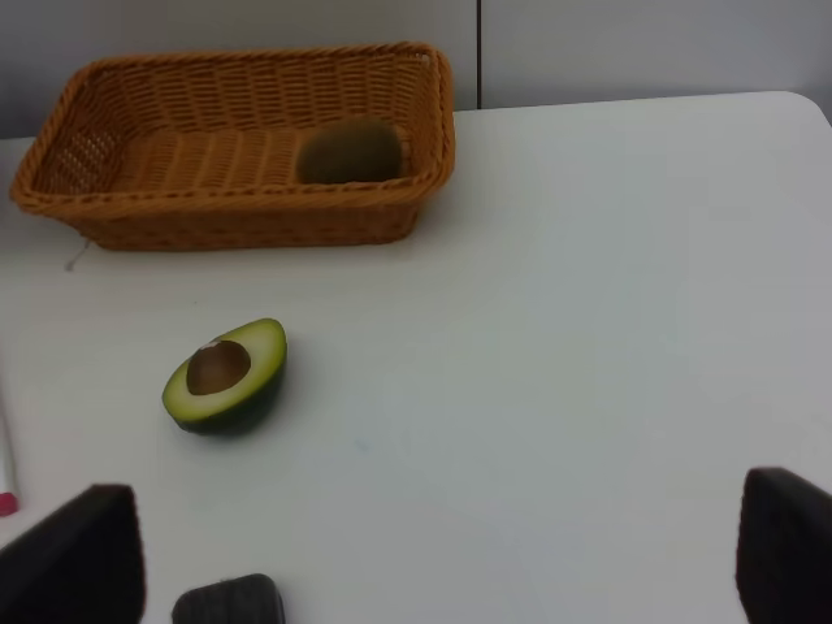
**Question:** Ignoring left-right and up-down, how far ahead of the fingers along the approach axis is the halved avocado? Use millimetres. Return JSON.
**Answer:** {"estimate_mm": 294}

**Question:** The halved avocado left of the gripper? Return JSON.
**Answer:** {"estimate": true}

